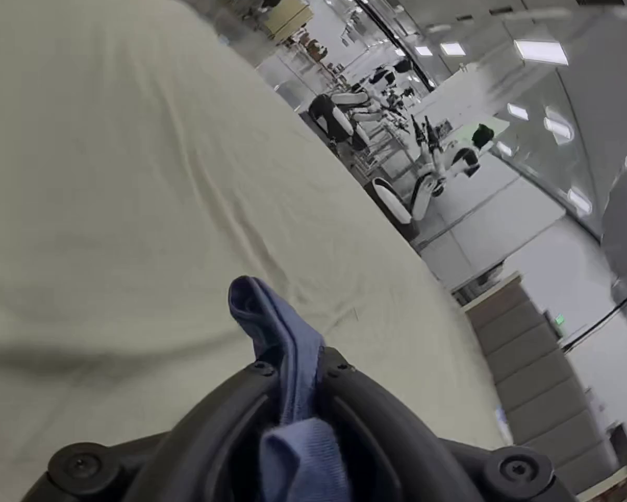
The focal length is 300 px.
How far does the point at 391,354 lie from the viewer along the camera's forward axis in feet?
1.575

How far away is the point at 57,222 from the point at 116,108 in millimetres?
187

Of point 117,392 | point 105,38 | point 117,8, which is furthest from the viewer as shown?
point 117,8

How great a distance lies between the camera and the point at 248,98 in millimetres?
673

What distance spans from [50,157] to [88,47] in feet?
0.792

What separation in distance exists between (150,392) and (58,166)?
194 mm

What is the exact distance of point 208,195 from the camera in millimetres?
333

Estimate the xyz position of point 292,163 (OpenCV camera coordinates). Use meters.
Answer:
(-0.046, -0.195, 0.643)

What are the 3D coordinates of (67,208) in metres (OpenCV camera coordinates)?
(-0.189, -0.028, 0.175)

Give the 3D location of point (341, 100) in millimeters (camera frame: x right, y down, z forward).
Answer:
(396, -2061, 3695)

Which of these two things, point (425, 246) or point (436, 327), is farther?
point (425, 246)

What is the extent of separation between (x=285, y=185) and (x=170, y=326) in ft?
1.247

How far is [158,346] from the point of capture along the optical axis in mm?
188

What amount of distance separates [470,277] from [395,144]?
7.981ft

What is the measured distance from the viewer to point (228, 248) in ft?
1.021

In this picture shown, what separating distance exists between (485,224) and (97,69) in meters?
3.798

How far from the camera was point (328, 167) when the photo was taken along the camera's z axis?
88.6cm

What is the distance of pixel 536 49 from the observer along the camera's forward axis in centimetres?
287.6

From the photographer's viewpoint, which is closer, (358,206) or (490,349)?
(358,206)

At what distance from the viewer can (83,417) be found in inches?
4.72

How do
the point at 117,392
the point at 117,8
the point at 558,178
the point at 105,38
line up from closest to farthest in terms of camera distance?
the point at 117,392 → the point at 105,38 → the point at 117,8 → the point at 558,178

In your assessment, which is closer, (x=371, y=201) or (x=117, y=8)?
(x=117, y=8)

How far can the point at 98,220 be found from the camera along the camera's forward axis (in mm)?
195
